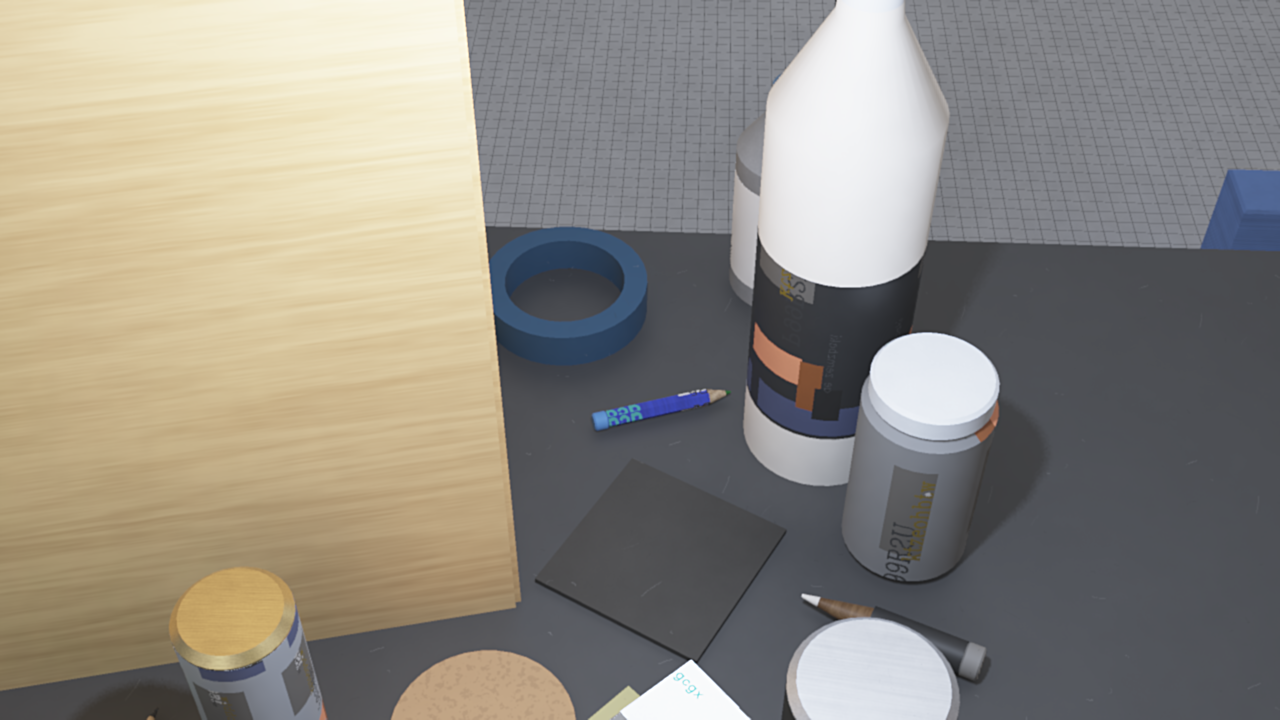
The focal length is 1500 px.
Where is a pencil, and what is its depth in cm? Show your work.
Location: (655, 408)
Edge pixels: (592, 422), (729, 391)
Span in the image = sqrt((729 - 592)**2 + (422 - 391)**2) = 140 px
Real span ~ 8.6 cm
Depth = focal length * real span / span in the image = 1500 * 8.6 / 140 = 92.1 cm
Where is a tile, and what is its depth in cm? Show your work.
Location: (662, 559)
Edge pixels: (585, 517), (741, 597)
Span in the image = sqrt((741 - 585)**2 + (597 - 517)**2) = 175 px
Real span ~ 9.9 cm
Depth = focal length * real span / span in the image = 1500 * 9.9 / 175 = 84.9 cm
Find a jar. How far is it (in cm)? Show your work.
Location: (919, 455)
Edge pixels: (854, 447), (985, 467)
Span in the image = sqrt((985 - 854)**2 + (467 - 447)**2) = 133 px
Real span ~ 6.6 cm
Depth = focal length * real span / span in the image = 1500 * 6.6 / 133 = 74.4 cm
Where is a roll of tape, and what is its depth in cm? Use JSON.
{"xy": [571, 334], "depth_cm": 91.2}
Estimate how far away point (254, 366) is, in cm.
64.1
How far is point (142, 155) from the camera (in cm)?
55.5
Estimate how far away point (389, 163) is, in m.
0.580
